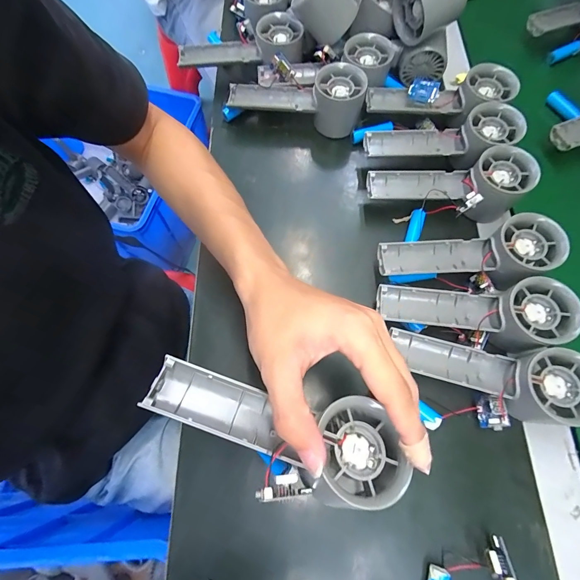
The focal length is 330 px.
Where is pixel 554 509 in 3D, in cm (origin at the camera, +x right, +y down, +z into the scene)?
(21.7, 18.0, 26.7)

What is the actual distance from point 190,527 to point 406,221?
35.8cm

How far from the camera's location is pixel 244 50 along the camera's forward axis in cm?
41.3

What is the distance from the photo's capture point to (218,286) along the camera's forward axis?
1.135ft

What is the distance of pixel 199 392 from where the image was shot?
21.0 centimetres

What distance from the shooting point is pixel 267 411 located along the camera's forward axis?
0.697ft

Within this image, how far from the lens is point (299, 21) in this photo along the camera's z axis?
380mm

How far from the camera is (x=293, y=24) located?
387mm

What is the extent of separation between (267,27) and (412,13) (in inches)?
6.56

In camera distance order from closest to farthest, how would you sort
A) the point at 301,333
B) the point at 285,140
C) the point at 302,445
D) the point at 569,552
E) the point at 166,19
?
the point at 302,445 → the point at 301,333 → the point at 569,552 → the point at 285,140 → the point at 166,19

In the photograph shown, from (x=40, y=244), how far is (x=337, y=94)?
343 millimetres

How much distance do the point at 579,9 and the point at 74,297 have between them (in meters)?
0.75

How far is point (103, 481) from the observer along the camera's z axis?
0.40m

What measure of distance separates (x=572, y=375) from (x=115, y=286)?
1.412 feet

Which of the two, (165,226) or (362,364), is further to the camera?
(165,226)

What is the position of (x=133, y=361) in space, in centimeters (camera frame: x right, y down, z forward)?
(-18.3, 8.3, 38.0)

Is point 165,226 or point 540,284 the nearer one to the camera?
point 540,284

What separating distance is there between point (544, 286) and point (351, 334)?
0.696ft

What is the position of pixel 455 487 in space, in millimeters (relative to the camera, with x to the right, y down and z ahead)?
(140, 168, 277)

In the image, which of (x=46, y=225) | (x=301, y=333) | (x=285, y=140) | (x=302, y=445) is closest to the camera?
(x=302, y=445)

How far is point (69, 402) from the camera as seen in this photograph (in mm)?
328

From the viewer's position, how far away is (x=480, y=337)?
290 millimetres

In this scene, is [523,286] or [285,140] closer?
[523,286]
